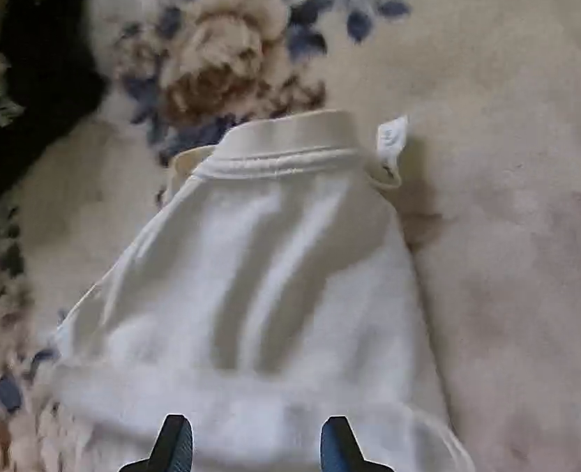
Q1. Do you see a plush floral blanket anywhere? Reply YES or NO.
A1. YES

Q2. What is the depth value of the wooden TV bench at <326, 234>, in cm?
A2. can't see any wooden TV bench

Q3. Of the spot at <124, 141> and the spot at <261, 470>, which is a longer way from the camera?
A3. the spot at <124, 141>

